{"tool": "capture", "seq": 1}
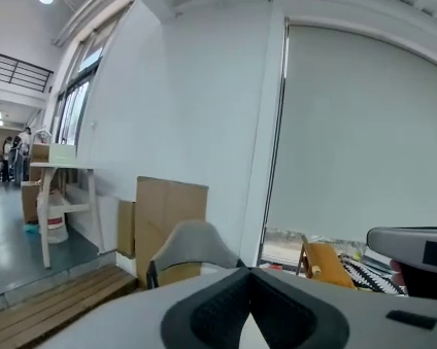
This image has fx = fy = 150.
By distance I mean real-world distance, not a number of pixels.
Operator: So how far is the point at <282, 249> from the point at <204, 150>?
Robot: The point at <204, 150> lies at a distance from the point at <282, 249> of about 95.3 cm.
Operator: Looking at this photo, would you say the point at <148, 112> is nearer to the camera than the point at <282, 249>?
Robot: no
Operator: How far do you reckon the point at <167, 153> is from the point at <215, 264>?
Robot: Straight-line distance, the point at <167, 153> to the point at <215, 264>: 87.3 cm.
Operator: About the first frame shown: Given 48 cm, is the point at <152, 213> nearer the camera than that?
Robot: no
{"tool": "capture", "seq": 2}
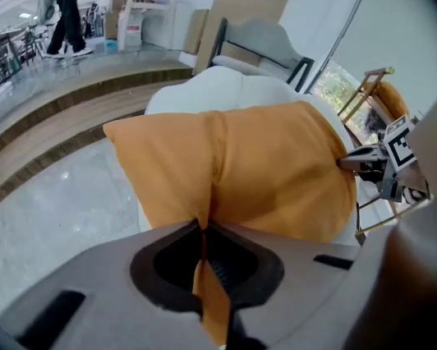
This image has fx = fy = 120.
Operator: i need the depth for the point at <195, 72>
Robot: From the lens, the point at <195, 72> is about 96.3 cm away.
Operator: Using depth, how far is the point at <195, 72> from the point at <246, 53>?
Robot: The vector from the point at <195, 72> to the point at <246, 53> has a length of 54.7 cm.
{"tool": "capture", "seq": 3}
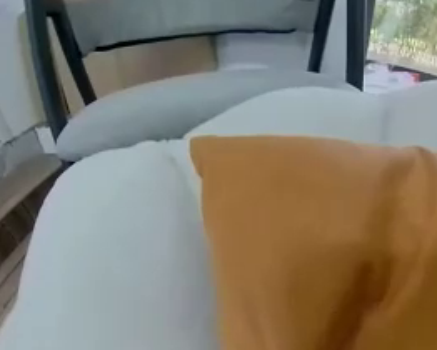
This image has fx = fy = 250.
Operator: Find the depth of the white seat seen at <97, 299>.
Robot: In this image, the depth of the white seat seen at <97, 299> is roughly 20.9 cm.
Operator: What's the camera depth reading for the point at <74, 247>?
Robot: The point at <74, 247> lies at roughly 23.0 cm from the camera.
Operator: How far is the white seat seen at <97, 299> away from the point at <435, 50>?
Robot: In the real scene, the white seat seen at <97, 299> and the point at <435, 50> are separated by 105.6 cm, point to point.
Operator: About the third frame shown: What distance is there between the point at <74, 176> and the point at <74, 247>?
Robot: The direct distance between the point at <74, 176> and the point at <74, 247> works out to 7.6 cm.
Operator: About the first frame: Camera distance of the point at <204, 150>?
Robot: The distance from the camera to the point at <204, 150> is 104.3 cm.
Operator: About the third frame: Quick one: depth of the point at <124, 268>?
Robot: Measured from the camera, the point at <124, 268> is 22.1 cm away.
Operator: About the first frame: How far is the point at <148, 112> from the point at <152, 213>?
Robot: The distance separating the point at <148, 112> and the point at <152, 213> is roughly 82.9 cm.
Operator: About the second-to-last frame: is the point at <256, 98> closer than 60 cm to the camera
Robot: yes
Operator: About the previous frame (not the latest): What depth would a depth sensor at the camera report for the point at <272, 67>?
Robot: As far as I can tell, the point at <272, 67> is 67.2 cm from the camera.
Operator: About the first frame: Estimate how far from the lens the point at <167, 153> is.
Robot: The picture puts the point at <167, 153> at a depth of 116.5 cm.
